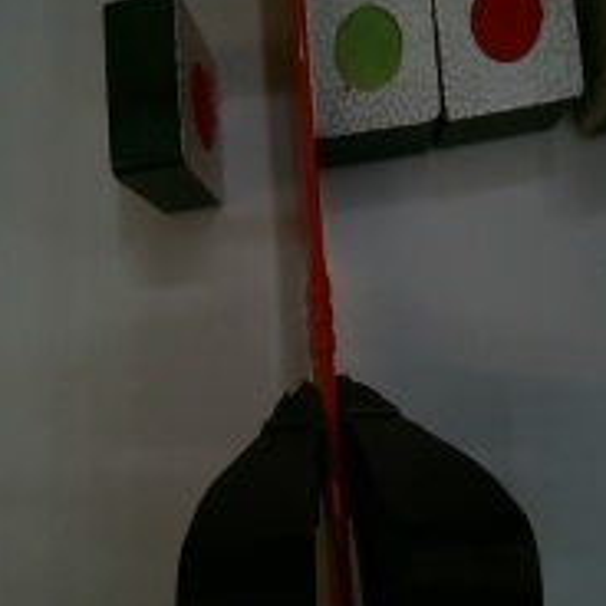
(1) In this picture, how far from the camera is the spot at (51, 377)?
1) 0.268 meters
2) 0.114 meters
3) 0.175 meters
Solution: 3
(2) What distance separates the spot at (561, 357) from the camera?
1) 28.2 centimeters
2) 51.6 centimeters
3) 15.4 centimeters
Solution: 3
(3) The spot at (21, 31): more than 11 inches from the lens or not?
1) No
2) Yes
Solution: 1
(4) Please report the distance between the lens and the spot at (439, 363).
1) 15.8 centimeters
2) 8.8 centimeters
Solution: 1
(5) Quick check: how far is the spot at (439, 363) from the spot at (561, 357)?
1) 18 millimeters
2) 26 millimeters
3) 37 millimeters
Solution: 3
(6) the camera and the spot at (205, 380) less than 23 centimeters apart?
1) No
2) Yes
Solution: 2
